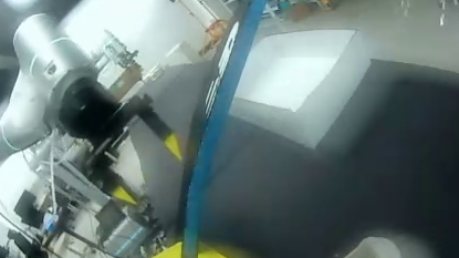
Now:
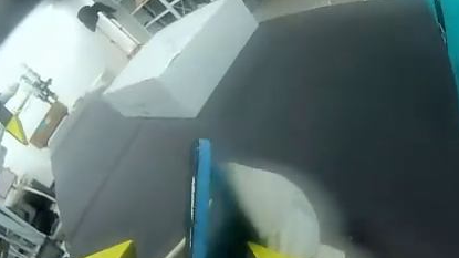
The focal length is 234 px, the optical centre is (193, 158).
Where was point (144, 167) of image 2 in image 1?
[261, 181]
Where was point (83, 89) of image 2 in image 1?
[160, 57]
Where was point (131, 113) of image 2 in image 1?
[242, 117]
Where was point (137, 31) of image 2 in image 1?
[217, 6]
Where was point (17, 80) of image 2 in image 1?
[101, 48]
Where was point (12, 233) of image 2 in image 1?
[74, 190]
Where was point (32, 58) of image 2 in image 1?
[108, 21]
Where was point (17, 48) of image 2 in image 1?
[92, 11]
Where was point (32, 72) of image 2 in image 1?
[118, 42]
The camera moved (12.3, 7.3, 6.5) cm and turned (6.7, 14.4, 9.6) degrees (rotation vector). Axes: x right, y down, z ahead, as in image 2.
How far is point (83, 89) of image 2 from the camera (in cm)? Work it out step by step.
Same point in image 1: (160, 57)
Lens distortion: too large to triangulate
Depth ≈ 405.7 cm
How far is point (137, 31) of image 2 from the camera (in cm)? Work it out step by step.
Same point in image 1: (217, 6)
Lens distortion: too large to triangulate
Depth ≈ 439.5 cm
